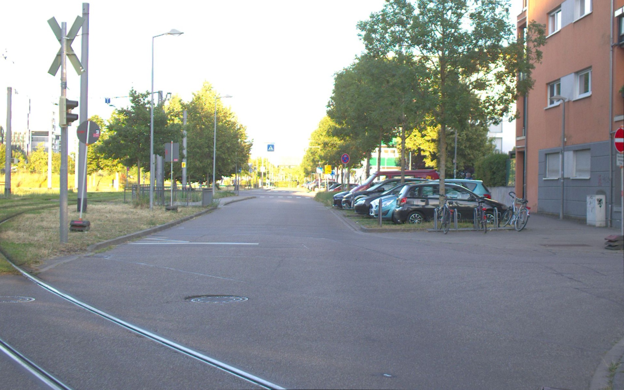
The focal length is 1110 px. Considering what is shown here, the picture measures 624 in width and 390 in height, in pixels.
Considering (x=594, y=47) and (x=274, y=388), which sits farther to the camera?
(x=594, y=47)

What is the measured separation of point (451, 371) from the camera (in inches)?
357

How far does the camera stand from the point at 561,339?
1115 centimetres

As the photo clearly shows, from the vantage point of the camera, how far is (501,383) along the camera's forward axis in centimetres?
875

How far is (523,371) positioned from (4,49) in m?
34.0

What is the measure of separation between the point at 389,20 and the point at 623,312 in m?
21.9

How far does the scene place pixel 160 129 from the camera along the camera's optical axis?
48997mm

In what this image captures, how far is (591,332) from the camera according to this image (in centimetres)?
1173

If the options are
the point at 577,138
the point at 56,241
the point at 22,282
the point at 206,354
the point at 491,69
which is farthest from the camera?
the point at 577,138

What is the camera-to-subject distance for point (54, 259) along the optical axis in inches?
734

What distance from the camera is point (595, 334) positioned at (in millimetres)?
11555

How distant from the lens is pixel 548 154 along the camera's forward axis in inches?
1811

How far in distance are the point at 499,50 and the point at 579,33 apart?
9.37 metres

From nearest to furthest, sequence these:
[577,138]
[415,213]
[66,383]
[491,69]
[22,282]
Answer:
[66,383], [22,282], [491,69], [415,213], [577,138]

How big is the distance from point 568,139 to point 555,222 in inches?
232

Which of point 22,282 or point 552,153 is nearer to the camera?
point 22,282

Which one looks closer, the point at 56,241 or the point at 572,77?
the point at 56,241

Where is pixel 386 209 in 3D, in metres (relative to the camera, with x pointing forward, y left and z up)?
(39.52, -2.73, -0.65)

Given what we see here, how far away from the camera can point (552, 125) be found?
45.2m

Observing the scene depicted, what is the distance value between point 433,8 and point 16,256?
1791 cm

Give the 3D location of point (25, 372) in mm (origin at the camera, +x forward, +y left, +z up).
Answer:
(8419, 2152, -1363)

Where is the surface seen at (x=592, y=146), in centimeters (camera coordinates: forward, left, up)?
(3882, -987, 156)

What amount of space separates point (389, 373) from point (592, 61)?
32339 mm
